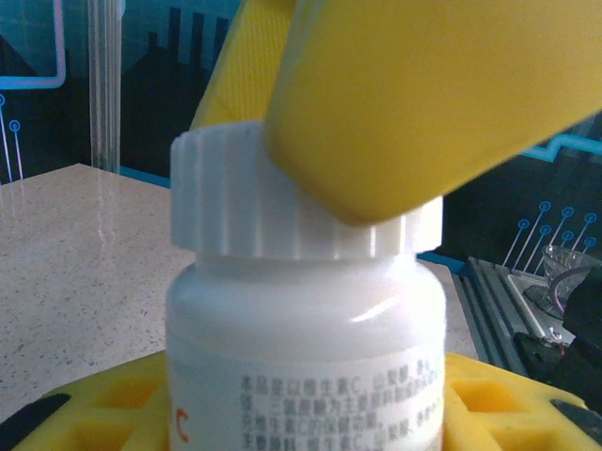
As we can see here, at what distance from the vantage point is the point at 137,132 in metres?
0.716

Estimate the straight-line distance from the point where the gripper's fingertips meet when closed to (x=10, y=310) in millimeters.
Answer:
368

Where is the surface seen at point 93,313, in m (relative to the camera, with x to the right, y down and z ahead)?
(-0.203, 0.086, 0.355)

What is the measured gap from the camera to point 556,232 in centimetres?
61.3

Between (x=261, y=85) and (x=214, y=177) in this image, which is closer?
(x=214, y=177)

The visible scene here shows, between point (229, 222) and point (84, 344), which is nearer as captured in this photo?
point (229, 222)

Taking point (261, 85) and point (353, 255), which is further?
point (261, 85)

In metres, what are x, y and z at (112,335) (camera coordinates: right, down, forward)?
(-0.173, 0.102, 0.334)

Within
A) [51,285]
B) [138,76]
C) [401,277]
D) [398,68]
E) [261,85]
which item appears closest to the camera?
[398,68]

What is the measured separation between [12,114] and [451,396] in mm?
691

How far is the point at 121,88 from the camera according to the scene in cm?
68.8

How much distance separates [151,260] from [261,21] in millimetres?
422

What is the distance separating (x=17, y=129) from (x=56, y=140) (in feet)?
0.251

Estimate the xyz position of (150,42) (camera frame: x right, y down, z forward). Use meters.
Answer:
(-0.267, -0.324, 0.645)

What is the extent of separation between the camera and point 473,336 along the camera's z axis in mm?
477

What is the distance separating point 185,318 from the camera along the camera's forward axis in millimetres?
51

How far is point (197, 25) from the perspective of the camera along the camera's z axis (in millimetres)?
619

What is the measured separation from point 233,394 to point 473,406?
5.0cm

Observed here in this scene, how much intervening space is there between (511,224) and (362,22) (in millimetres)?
690

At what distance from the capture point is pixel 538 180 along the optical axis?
591 mm

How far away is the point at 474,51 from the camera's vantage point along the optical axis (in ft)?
0.100

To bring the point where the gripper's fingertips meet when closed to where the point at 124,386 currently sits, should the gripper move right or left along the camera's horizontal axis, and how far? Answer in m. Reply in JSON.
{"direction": "left", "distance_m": 0.035}

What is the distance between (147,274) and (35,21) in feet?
1.426

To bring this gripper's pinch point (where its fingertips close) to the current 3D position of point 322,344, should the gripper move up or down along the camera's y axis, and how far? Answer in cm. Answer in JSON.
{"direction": "up", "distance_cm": 1.9}

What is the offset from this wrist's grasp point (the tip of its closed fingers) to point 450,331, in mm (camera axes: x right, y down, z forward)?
(182, 97, 355)

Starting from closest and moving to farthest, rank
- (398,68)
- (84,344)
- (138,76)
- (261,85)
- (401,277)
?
1. (398,68)
2. (401,277)
3. (261,85)
4. (84,344)
5. (138,76)

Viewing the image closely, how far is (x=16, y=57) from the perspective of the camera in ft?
1.728
